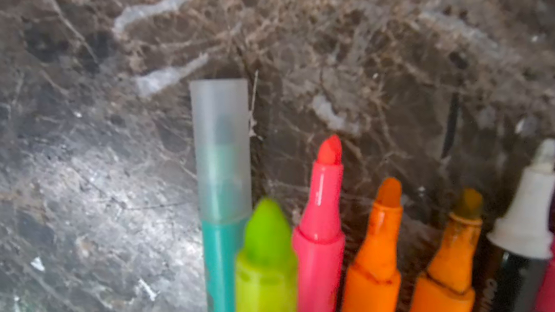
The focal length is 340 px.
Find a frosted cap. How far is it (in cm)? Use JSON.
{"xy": [222, 127], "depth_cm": 9.0}
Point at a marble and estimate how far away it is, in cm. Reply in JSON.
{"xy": [3, 18], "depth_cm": 10.0}
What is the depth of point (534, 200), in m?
0.09
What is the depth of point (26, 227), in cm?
11.7
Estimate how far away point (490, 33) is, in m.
0.09
